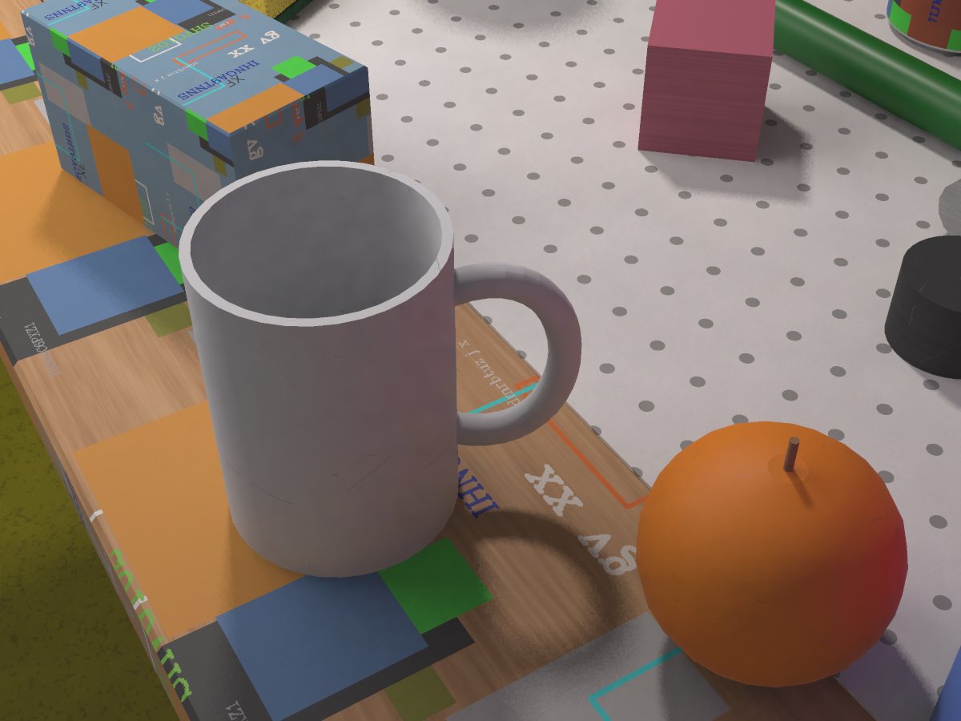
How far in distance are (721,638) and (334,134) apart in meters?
0.237

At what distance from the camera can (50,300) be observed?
1.569 feet

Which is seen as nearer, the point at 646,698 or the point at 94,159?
the point at 646,698

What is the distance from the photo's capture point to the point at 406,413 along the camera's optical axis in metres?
0.349

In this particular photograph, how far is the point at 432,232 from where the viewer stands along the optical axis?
36.0 centimetres

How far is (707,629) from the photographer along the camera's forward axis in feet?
1.059

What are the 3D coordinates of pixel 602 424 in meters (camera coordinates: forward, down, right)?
(0.428, 0.021, 0.040)

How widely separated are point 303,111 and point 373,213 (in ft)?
0.293

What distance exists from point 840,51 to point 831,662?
0.333 m

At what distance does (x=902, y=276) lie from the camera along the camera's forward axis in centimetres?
44.2

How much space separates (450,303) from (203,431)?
122 millimetres

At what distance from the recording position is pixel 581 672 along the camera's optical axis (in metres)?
0.359

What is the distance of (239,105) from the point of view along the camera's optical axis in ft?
1.448

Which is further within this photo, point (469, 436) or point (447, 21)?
point (447, 21)

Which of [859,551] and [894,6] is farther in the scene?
[894,6]

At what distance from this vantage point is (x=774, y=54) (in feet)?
1.996

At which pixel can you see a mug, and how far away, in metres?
[353,386], 0.333 metres

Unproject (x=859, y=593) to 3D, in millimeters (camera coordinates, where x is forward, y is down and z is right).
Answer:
(315, 57, 93)
